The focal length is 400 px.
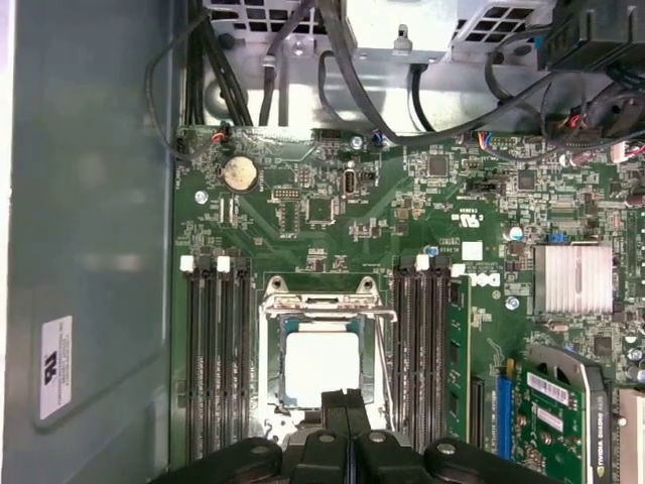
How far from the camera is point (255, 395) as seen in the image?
24.1 centimetres

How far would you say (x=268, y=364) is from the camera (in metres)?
0.240

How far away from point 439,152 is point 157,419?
235mm

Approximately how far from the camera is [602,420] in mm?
182

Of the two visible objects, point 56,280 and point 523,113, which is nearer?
point 56,280

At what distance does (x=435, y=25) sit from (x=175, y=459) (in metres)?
0.268

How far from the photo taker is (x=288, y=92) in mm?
261

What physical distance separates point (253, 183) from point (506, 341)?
0.186 m

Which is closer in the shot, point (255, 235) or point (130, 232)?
point (130, 232)

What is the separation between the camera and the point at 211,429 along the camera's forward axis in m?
0.237

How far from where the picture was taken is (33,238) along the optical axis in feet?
0.387

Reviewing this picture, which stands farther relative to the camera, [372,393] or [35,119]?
[372,393]

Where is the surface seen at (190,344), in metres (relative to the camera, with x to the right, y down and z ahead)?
(-0.077, 0.058, 0.236)

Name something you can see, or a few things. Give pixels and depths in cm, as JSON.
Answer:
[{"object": "cpu", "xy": [324, 364], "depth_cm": 23.6}]

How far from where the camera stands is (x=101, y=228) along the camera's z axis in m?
0.159

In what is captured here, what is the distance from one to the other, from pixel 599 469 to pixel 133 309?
228 millimetres

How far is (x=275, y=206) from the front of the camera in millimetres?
245

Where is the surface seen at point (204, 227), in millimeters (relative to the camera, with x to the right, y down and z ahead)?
(-70, -11, 242)
